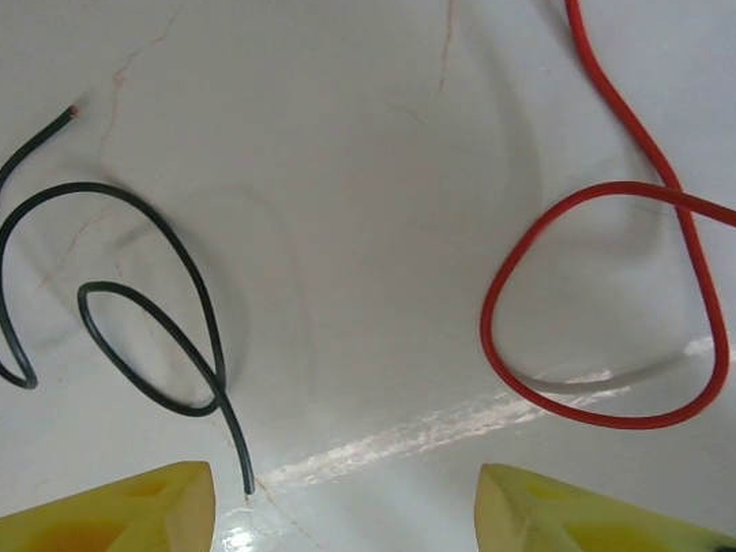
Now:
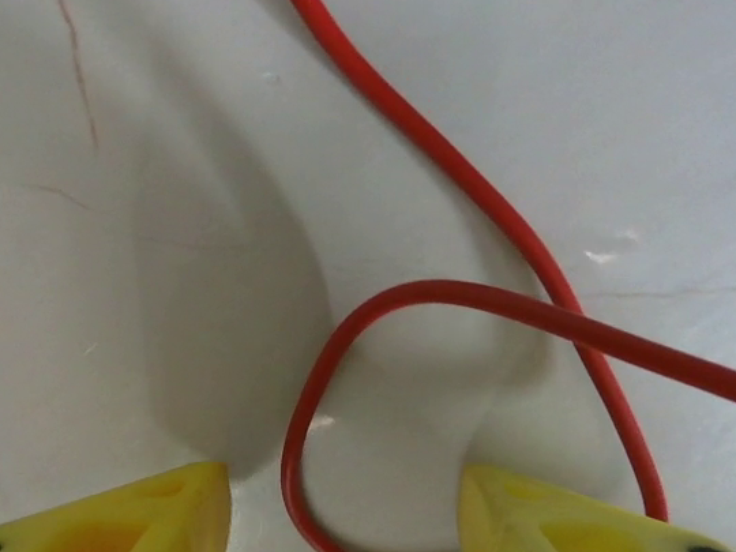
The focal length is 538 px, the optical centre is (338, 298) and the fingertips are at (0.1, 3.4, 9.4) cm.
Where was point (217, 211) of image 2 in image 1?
[492, 139]
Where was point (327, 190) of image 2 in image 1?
[557, 133]
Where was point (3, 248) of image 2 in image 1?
[368, 140]
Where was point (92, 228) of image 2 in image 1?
[421, 136]
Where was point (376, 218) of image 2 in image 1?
[579, 150]
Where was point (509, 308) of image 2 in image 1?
[646, 194]
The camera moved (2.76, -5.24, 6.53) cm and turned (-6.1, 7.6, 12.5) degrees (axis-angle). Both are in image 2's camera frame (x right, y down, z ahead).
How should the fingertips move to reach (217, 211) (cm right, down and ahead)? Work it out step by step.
Same point in image 1: (492, 139)
Lens distortion: small
Corrected for the turn = (492, 139) rotated by (6.1, -7.6, -12.5) degrees = (378, 57)
Disparity in x = 378 - 217 = 161 px
Pixels from centre = 378 - 338 = 40 px
Depth = (focal length · move right - pixels from centre · move ahead) / disparity = (538 · 2.76 - 40 · 6.53) / 161 = (1484.88 - 261.2) / 161 = 1223.68 / 161 = 7.6 cm
Right of the camera = (x - centre x) · depth / focal length = (217 - 338) · 7.6 / 538 = -1.7 cm
Down from the camera = (y - centre y) · depth / focal length = (211 - 298) · 7.6 / 538 = -1.2 cm
From the fingertips = (right, down, depth) - fingertips = (-1.7, -1.2, 7.6) - (0.1, 3.4, 9.4) = (-1.8, -4.6, -1.8) cm
Between the fingers? no
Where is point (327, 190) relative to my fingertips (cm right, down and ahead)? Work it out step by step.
Same point in image 1: (557, 133)
Lens distortion: small
Corrected for the turn = (557, 133) rotated by (6.1, -7.6, -12.5) degrees = (439, 40)
Disparity in y = 40 - 190 = -150 px
Pixels from centre = 40 - 298 = -258 px
Depth = (focal length · move down - pixels from centre · move ahead) / disparity = (538 · (-5.24) - (-258) · 6.53) / (-150) = (-2819.12 - (-1684.74)) / (-150) = -1134.38 / (-150) = 7.6 cm
Right of the camera = (x - centre x) · depth / focal length = (327 - 338) · 7.6 / 538 = -0.2 cm
Down from the camera = (y - centre y) · depth / focal length = (190 - 298) · 7.6 / 538 = -1.5 cm
From the fingertips = (right, down, depth) - fingertips = (-0.2, -1.5, 7.6) - (0.1, 3.4, 9.4) = (-0.3, -4.9, -1.8) cm
Between the fingers? no
